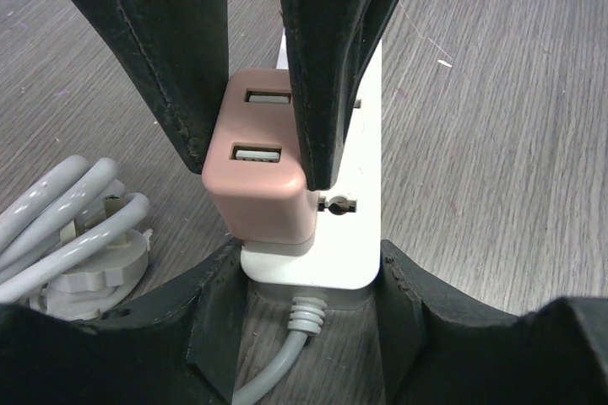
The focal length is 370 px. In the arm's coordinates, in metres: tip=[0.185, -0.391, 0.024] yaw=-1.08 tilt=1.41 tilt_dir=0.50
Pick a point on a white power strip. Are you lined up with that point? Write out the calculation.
White power strip: pixel (327, 269)
Spot straight below the gripper: (309, 248)
Offset right in the image ≈ 0.007 m
Offset up in the image ≈ -0.019 m
Image right, in the arm's axes = (cos(yaw), sin(yaw)) = (cos(-1.08), sin(-1.08)) = (0.471, -0.882)
Image up, in the arm's axes = (-sin(yaw), cos(yaw)) = (0.882, 0.471)
Move = offset right × image right + offset up × image up = 0.007 × (0.471, -0.882) + (-0.019) × (0.882, 0.471) = (-0.013, -0.015) m
Target = tip + move = (0.185, -0.391) + (-0.013, -0.015) = (0.172, -0.406) m
Length of the move = √((-0.013)² + (-0.015)²) = 0.01985 m
Lined up (within 0.02 m)? 0.01985 < 0.02, so yes
